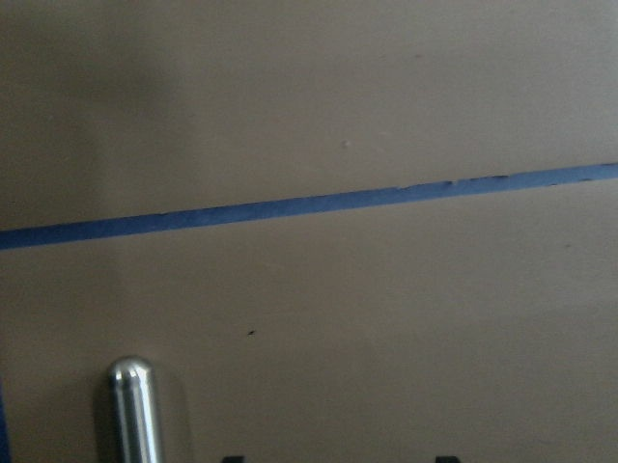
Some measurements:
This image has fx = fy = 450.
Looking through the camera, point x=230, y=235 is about 24.8 cm away.
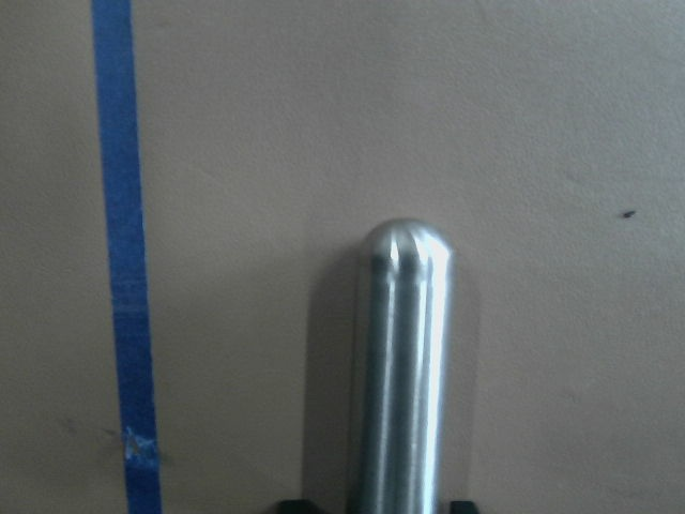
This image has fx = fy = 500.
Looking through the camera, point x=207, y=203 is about 13.1 cm away.
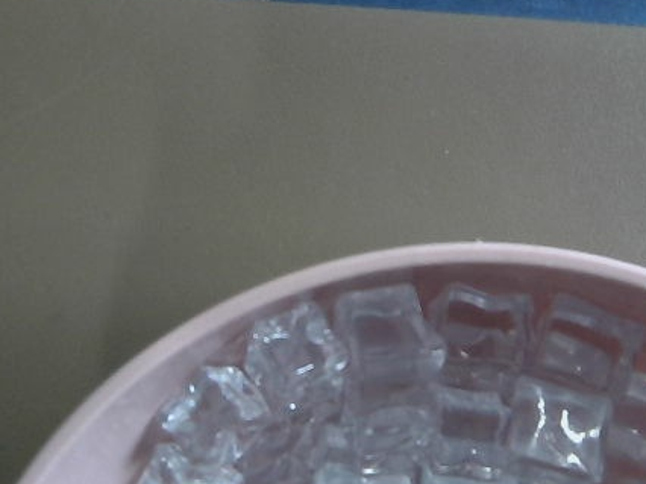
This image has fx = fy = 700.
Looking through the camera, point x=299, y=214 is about 22.5 cm away.
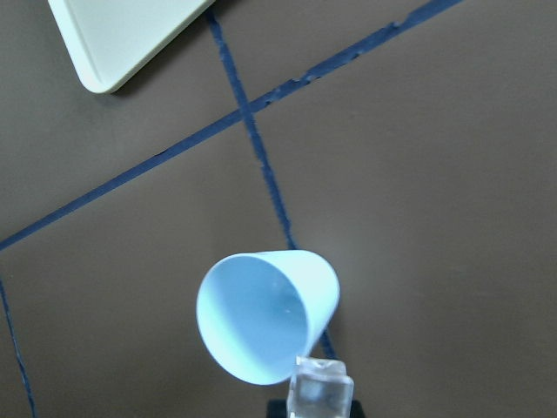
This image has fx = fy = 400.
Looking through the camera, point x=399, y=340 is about 28.0 cm away.
